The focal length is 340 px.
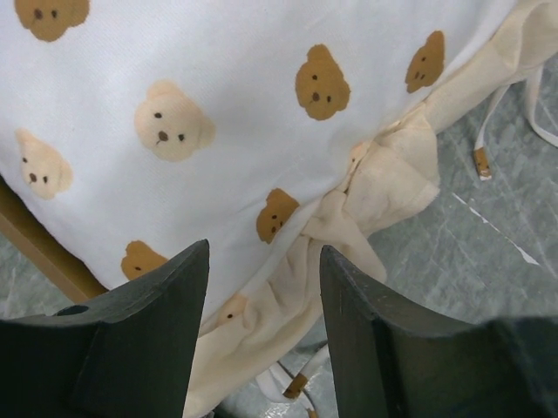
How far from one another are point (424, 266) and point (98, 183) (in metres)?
0.293

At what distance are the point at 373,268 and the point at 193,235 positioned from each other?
131mm

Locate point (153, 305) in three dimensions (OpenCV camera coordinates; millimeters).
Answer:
(-31, 23, 84)

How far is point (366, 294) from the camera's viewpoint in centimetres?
9.0

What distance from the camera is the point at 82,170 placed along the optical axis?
17.5 cm

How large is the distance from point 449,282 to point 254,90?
0.900ft

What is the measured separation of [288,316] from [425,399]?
0.582 feet

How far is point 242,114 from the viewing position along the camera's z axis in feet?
0.576

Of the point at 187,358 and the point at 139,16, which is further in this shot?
the point at 139,16

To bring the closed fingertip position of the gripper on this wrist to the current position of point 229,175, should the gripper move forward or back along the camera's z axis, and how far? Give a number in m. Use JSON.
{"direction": "forward", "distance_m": 0.032}

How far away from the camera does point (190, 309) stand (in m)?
0.118

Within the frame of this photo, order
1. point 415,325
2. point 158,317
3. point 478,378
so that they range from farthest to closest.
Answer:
1. point 158,317
2. point 415,325
3. point 478,378

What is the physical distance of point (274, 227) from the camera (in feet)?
0.681

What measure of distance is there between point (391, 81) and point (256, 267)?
0.141m

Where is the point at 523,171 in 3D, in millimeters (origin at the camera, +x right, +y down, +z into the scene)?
(251, -40, 345)

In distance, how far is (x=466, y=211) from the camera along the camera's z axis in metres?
0.340

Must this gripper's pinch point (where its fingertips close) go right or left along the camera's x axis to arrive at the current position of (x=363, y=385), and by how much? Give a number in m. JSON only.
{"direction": "right", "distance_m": 0.025}

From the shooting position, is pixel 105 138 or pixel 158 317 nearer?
pixel 158 317

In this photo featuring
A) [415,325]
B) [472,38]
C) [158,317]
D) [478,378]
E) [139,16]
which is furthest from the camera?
[472,38]

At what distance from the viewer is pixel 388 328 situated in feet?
0.204

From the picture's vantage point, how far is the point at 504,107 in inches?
13.87

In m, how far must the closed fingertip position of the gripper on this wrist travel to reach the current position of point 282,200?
0.060

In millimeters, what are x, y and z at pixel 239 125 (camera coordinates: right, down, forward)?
(-20, -44, 177)

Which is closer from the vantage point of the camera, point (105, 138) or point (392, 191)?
point (105, 138)

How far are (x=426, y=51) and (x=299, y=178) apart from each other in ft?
0.368

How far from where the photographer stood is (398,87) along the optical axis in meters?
0.216

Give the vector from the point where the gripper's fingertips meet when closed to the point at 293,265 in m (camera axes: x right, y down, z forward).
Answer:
(0.016, 0.019, 0.081)
